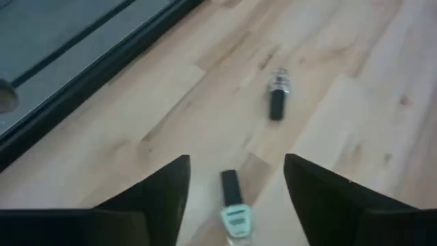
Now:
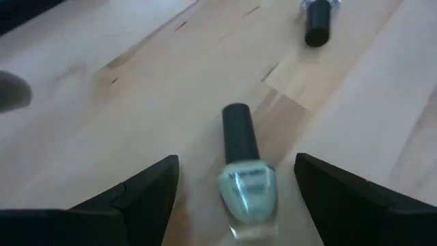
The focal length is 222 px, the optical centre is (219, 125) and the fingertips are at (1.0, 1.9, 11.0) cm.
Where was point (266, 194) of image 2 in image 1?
[246, 222]
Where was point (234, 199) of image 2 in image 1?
[229, 226]
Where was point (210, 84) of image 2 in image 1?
[211, 150]
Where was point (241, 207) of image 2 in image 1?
[233, 230]
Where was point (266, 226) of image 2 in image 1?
[247, 238]
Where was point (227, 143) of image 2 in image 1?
[224, 194]
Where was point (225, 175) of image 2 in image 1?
[224, 213]
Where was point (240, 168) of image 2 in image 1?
[232, 209]
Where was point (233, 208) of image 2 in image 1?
[230, 232]
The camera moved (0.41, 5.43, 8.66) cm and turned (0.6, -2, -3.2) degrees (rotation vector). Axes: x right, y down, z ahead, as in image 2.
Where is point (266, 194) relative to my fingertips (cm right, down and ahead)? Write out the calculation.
In image 1: (246, 222)
Lens distortion: small
Corrected for the turn = (246, 222) rotated by (-0.6, 2, 3.2) degrees = (248, 227)
Parallax in y = 227 - 194 = 33 px
Pixels from centre = 227 - 125 = 102 px
Depth = (focal length · move down - pixels from centre · move ahead) / parallax = (222 · 5.43 - 102 · 8.66) / 33 = (1205.46 - 883.32) / 33 = 322.14 / 33 = 9.8 cm
Right of the camera = (x - centre x) · depth / focal length = (266 - 219) · 9.8 / 222 = 2.1 cm
Down from the camera = (y - centre y) · depth / focal length = (194 - 125) · 9.8 / 222 = 3.0 cm
From the fingertips = (right, down, depth) - fingertips = (2.1, 3.0, 9.8) - (1.0, 1.9, 11.0) = (1.1, 1.1, -1.2) cm
Would the fingertips close on that exact spot? yes
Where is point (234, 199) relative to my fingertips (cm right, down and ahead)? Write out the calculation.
In image 1: (229, 226)
Lens distortion: small
Corrected for the turn = (229, 226) rotated by (-0.6, 2, 3.2) degrees = (231, 230)
Parallax in y = 230 - 199 = 31 px
Pixels from centre = 230 - 125 = 105 px
Depth = (focal length · move down - pixels from centre · move ahead) / parallax = (222 · 5.43 - 105 · 8.66) / 31 = (1205.46 - 909.3) / 31 = 296.16 / 31 = 9.6 cm
Right of the camera = (x - centre x) · depth / focal length = (234 - 219) · 9.6 / 222 = 0.6 cm
Down from the camera = (y - centre y) · depth / focal length = (199 - 125) · 9.6 / 222 = 3.2 cm
From the fingertips = (right, down, depth) - fingertips = (0.6, 3.2, 9.6) - (1.0, 1.9, 11.0) = (-0.4, 1.3, -1.4) cm
Would the fingertips close on that exact spot? yes
